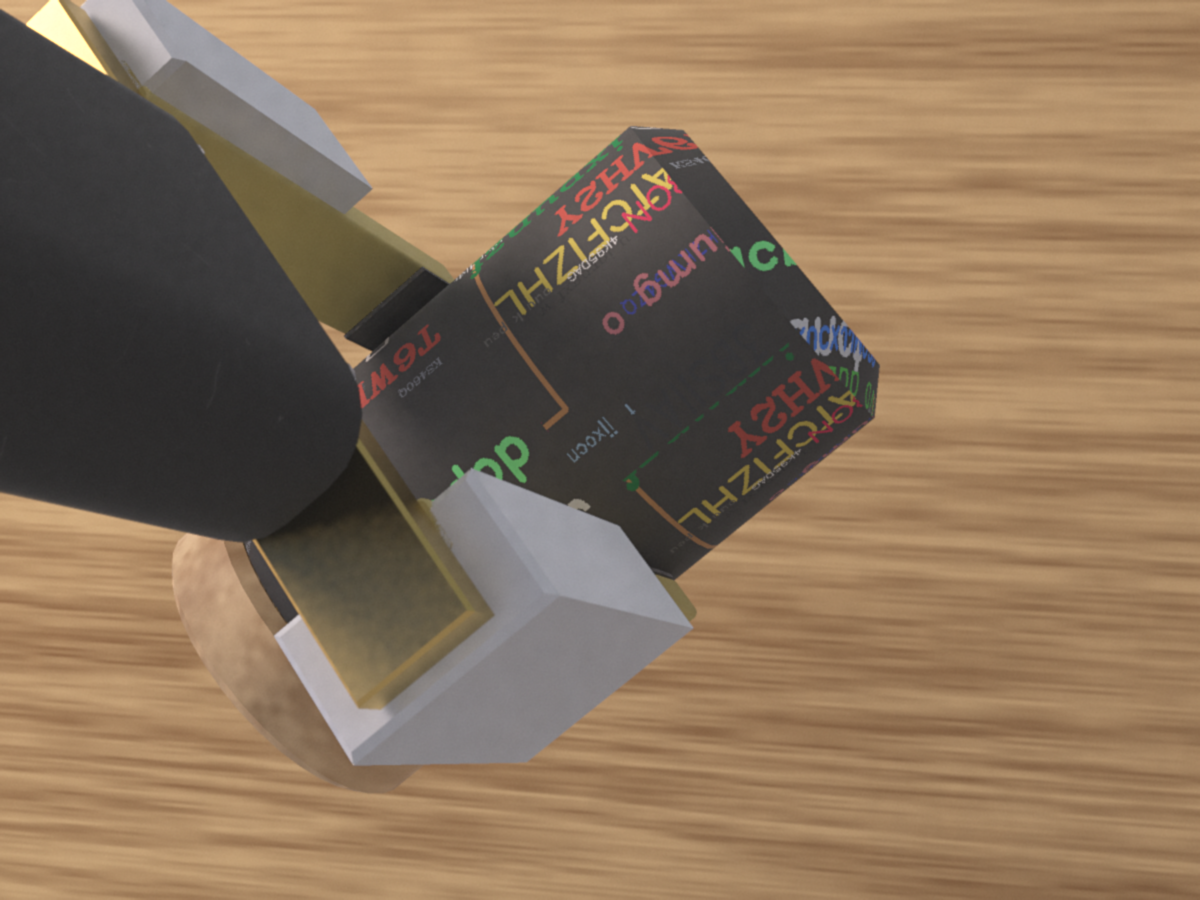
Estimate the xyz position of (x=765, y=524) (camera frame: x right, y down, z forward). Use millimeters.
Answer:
(64, 29, 622)

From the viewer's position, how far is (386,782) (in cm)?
26.6

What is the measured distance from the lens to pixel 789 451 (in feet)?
0.81

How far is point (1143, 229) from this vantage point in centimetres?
57.5

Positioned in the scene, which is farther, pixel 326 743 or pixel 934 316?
pixel 934 316

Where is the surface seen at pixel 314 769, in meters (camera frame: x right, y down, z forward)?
(-0.045, 0.050, 0.255)

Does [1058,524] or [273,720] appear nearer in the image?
[273,720]

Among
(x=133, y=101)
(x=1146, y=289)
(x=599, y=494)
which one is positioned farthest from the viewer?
(x=1146, y=289)

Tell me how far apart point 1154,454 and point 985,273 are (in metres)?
0.09

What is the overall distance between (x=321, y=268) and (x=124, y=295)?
11.6 centimetres

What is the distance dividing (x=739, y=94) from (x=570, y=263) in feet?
1.21

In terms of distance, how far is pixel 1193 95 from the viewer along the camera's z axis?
0.56m

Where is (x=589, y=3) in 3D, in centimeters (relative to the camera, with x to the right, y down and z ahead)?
(-0.4, -16.3, 59.2)

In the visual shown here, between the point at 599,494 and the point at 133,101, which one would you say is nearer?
the point at 133,101

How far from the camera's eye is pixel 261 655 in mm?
249

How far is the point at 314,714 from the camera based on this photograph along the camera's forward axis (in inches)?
9.87

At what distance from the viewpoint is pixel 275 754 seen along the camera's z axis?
68.0cm

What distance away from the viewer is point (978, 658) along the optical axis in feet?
2.03

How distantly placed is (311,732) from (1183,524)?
1.411 feet

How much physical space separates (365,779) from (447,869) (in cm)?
43.4

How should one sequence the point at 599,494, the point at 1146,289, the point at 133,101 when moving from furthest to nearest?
the point at 1146,289
the point at 599,494
the point at 133,101

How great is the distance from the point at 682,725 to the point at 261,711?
16.14 inches

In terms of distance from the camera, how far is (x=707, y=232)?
0.23 metres
